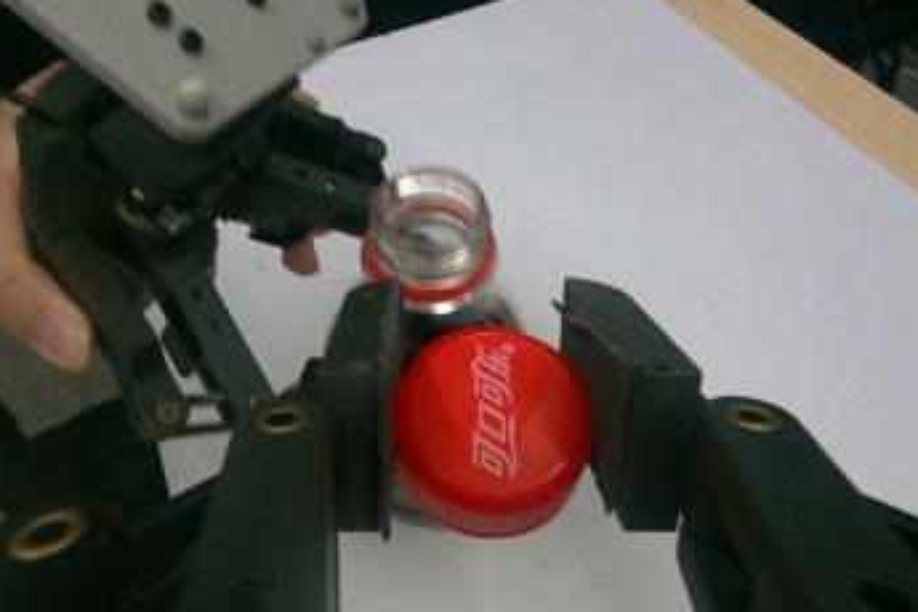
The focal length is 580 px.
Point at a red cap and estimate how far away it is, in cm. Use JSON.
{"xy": [493, 435], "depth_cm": 8.2}
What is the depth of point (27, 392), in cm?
105.1
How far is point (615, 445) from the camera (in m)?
0.08
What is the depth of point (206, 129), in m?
0.11
